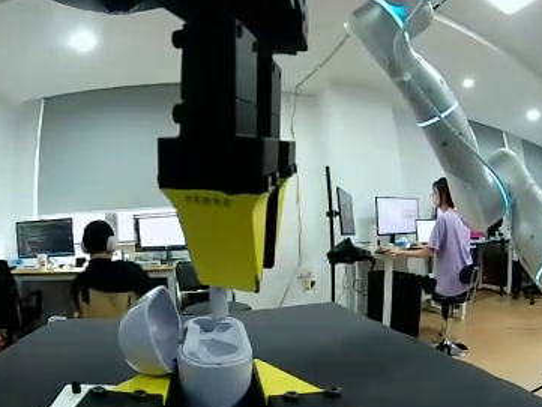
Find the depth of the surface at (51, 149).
2.53 metres
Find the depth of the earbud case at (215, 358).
0.09 metres
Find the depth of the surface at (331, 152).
3.15 metres
